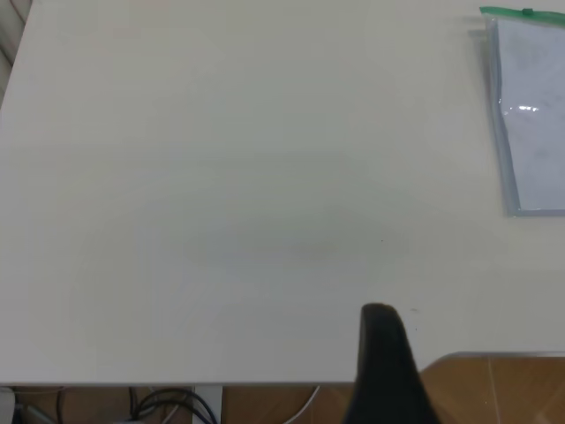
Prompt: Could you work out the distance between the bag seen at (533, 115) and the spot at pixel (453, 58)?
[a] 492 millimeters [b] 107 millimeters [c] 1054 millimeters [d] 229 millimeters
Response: b

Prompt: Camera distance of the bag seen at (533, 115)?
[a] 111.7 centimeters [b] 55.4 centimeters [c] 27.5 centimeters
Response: b

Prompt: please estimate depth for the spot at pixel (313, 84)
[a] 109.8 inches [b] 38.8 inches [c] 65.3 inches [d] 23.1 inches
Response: d

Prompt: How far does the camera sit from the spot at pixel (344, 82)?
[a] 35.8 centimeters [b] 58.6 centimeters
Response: b

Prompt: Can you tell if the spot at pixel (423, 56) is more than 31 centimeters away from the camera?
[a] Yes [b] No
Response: a

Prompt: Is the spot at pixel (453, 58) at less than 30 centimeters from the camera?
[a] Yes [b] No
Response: b

